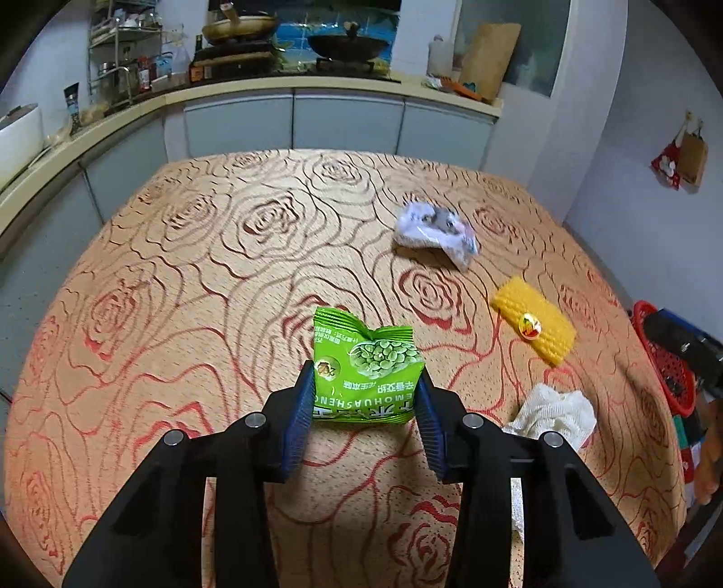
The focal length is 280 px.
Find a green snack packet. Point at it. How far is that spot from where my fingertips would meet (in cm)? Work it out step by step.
Where the fingertips would meet: pixel (360, 373), depth ≈ 13.1 cm
Green snack packet: pixel (367, 372), depth ≈ 11.0 cm
Ahead = object depth - fingertip depth = 11.0 - 13.1 = -2.1 cm
Right of the fingertips ≈ 0.3 cm
Down from the fingertips ≈ -0.6 cm
Total distance = √(ahead² + right² + down²) = √((-2.1)² + 0.3² + (-0.6)²) = 2.2 cm
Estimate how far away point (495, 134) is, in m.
0.849
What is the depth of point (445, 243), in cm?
20.9
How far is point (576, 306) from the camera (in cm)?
22.5
